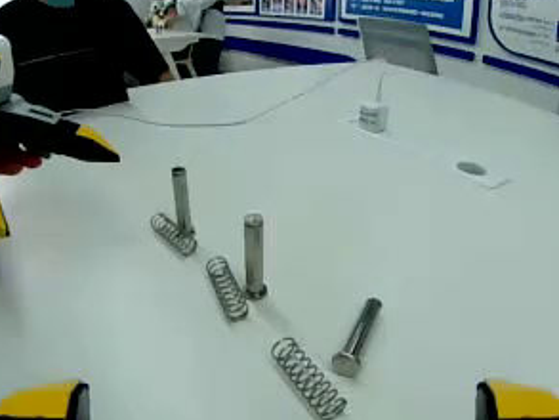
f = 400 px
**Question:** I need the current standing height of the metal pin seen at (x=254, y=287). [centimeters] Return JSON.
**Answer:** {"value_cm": 5.6}

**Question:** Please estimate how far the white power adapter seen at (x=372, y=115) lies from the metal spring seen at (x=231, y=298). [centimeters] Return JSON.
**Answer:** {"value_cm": 38.6}

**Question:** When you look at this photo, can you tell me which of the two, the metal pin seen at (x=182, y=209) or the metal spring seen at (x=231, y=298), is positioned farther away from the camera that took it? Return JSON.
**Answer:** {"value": "metal pin"}

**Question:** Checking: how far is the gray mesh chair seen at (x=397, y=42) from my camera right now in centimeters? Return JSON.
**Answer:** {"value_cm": 161.9}

